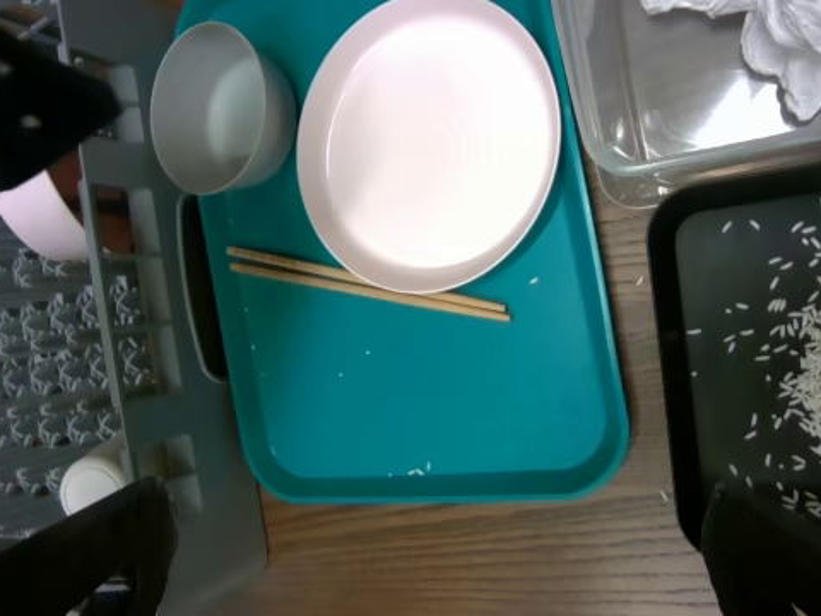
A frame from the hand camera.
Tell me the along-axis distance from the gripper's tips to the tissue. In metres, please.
approx. 0.182 m
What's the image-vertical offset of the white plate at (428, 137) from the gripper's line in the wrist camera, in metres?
up 0.021 m
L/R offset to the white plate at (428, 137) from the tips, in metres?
left 0.008 m
